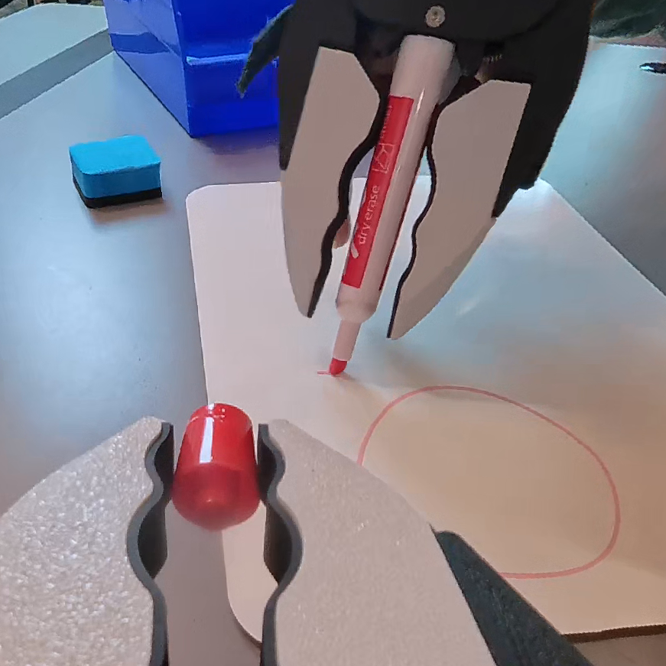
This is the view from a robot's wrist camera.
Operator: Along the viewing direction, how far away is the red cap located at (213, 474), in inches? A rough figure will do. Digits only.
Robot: 4
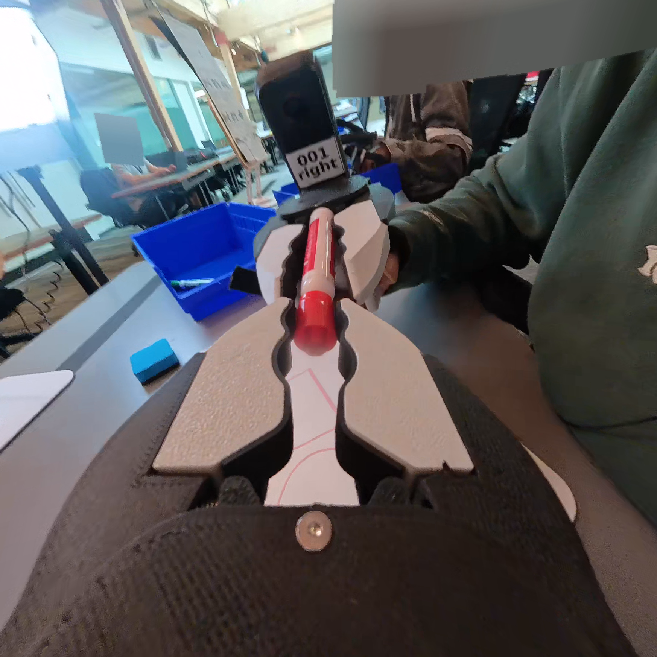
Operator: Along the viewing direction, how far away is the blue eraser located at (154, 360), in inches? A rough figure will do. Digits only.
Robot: 14
